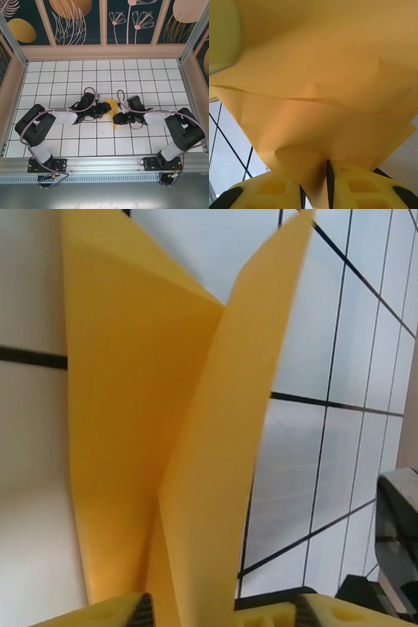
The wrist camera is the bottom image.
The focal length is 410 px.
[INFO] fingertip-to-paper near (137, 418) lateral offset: 3 centimetres left.
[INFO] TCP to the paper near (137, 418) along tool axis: 6 centimetres.
